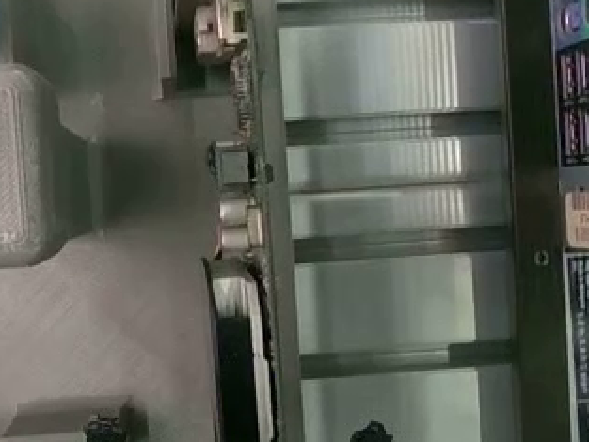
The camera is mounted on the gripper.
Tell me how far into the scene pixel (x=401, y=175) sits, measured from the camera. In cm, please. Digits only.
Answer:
25.8
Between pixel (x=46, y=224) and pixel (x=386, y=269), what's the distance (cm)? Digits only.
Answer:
17.3
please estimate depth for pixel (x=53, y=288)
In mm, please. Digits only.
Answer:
235
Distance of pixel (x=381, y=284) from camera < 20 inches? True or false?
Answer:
true
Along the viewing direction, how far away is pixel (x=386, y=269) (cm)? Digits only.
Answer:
25.9
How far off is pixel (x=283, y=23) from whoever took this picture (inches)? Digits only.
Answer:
9.9
